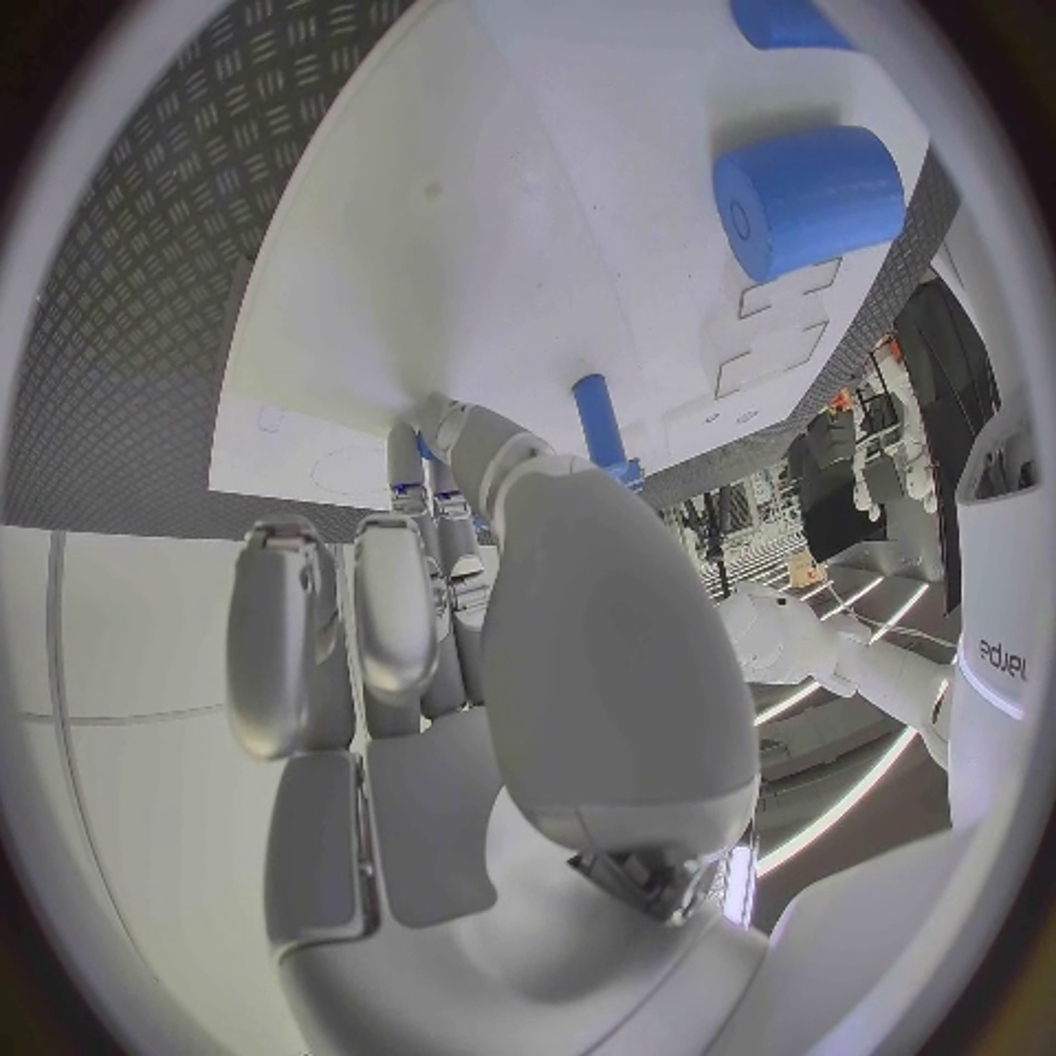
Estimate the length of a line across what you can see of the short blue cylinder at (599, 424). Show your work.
Actual size ~ 3.7 cm
Edges: (587, 376), (610, 465)
Apparent size = sqrt((610 - 587)**2 + (465 - 376)**2) = 92 px
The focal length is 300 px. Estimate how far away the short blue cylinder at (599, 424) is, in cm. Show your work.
Depth = focal length * actual size / apparent size = 300 * 3.7 / 92 = 12.1 cm
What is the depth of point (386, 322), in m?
0.085
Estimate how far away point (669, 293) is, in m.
0.097
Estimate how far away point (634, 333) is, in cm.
11.6
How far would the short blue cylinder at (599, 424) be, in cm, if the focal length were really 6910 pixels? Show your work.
Depth = focal length * actual size / apparent size = 6910 * 3.7 / 92 = 277.9 cm
